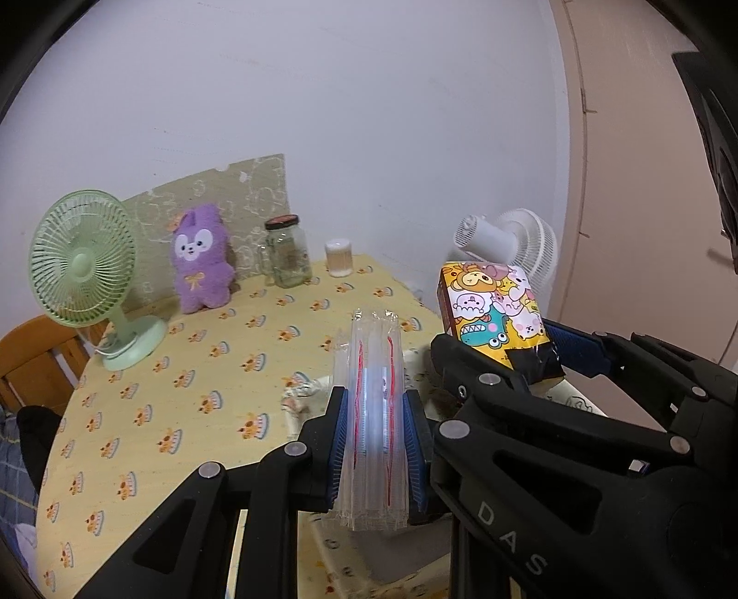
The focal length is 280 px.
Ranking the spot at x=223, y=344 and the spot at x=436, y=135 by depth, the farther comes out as the spot at x=436, y=135.
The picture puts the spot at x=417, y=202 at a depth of 70.9 cm.
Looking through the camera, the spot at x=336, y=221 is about 65.5 cm away.
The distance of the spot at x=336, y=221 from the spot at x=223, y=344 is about 40.2 cm.
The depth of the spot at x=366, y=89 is 50.4 cm.
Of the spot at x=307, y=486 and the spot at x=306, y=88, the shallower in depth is the spot at x=307, y=486.
